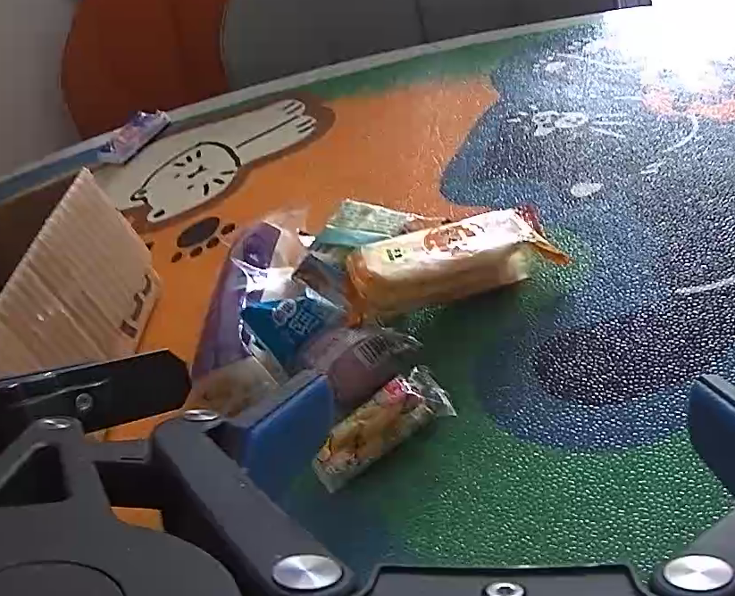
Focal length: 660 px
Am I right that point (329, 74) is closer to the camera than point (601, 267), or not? No.
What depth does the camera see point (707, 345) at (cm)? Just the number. 24.8
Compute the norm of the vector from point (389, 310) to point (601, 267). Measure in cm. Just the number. 10.3
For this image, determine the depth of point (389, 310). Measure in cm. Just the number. 30.5
